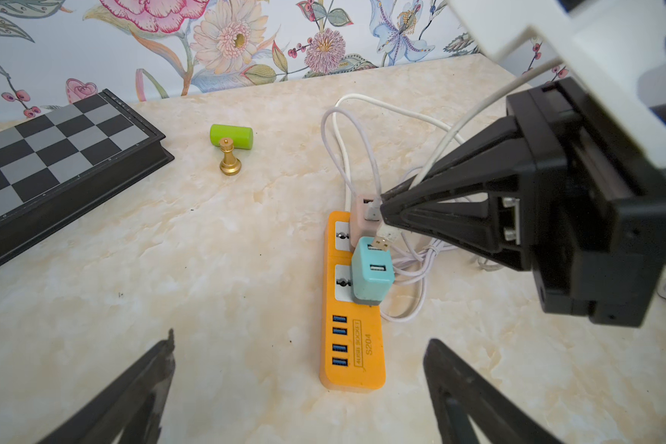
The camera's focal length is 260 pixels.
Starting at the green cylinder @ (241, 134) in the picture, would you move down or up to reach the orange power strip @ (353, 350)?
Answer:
Down.
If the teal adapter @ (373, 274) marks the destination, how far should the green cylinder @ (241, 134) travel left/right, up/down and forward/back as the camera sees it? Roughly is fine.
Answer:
Right: 6 in, down: 6 in and back: 7 in.
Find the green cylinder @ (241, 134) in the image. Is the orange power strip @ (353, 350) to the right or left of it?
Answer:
Right.
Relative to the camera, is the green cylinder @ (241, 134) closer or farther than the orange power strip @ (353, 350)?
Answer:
Farther.
